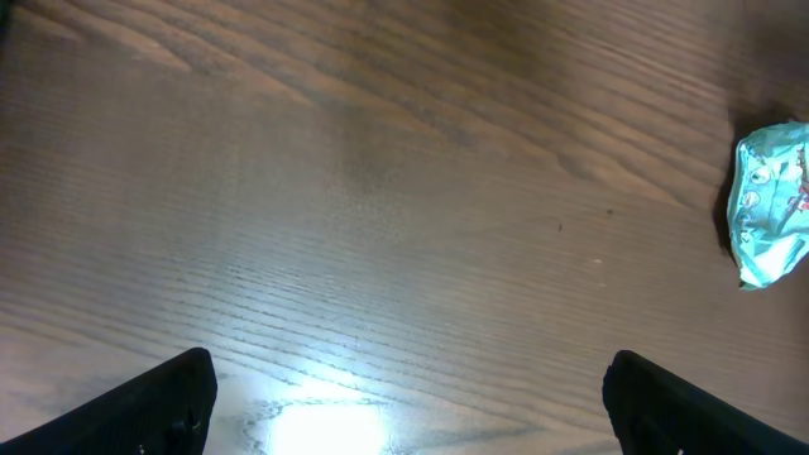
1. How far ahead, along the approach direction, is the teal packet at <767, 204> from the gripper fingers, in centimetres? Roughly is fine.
19 cm.
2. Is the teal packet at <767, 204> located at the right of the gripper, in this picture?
Yes.
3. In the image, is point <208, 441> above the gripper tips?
No.
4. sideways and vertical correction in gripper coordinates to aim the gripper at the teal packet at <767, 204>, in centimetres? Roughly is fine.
25 cm right and 4 cm down.
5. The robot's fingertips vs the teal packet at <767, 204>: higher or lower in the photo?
Lower.
